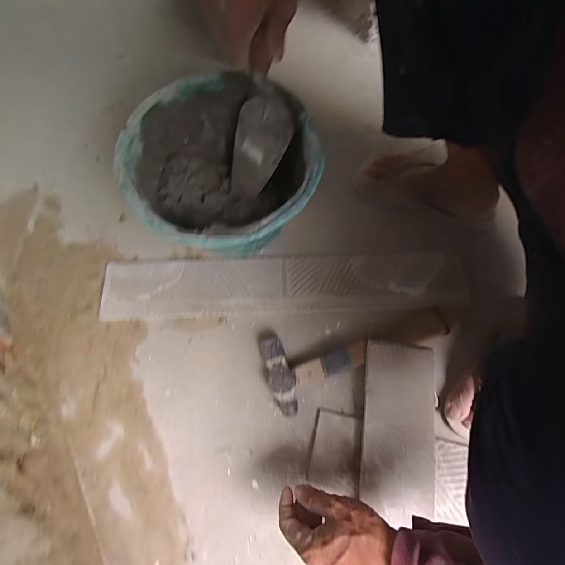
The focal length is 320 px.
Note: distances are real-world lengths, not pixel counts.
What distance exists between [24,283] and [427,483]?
0.67 meters

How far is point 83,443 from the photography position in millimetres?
450

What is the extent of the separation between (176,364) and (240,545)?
0.25 metres

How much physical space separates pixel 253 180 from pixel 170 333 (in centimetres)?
26.9

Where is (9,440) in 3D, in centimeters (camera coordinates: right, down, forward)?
(-34.1, 19.7, 40.0)

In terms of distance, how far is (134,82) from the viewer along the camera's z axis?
2.104 feet

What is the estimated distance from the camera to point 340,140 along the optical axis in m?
0.62

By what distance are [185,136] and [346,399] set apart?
0.47 metres

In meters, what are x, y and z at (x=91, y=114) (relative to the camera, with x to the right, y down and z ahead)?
(-0.387, -0.341, 0.651)

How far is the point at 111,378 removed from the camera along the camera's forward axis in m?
0.48

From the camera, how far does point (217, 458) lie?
45.4 cm

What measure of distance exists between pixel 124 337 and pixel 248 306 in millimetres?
200

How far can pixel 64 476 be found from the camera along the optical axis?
0.44 meters

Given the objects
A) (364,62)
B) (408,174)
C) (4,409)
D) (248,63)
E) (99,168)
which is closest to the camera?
(248,63)

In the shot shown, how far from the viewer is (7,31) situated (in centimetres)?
64.4

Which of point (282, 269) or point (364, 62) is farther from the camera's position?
point (364, 62)

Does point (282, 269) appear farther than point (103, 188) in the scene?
No

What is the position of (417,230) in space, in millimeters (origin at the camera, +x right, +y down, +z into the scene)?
(231, -89, 548)

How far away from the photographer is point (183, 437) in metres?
0.46

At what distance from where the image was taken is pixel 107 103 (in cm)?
65.6

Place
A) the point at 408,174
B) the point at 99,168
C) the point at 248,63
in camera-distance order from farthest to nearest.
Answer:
1. the point at 99,168
2. the point at 408,174
3. the point at 248,63

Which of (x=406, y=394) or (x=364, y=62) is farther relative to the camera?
(x=364, y=62)

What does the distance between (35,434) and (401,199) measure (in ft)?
2.17
